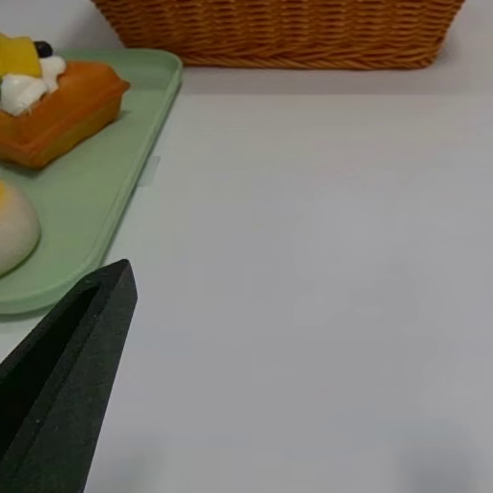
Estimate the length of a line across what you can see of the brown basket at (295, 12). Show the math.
Real span ≈ 23.4 cm
Edges: (101, 12), (456, 12)
Span in the image = 456 − 101 = 355 px
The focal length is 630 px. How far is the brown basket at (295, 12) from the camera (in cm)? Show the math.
Depth = focal length × real span ÷ span in the image = 630 × 23.4 ÷ 355 = 41.5 cm
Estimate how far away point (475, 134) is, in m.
0.37
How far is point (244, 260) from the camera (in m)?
0.29
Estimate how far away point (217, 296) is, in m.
0.27
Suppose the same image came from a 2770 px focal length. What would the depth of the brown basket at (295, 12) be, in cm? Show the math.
Depth = focal length × real span ÷ span in the image = 2770 × 23.4 ÷ 355 = 182.6 cm
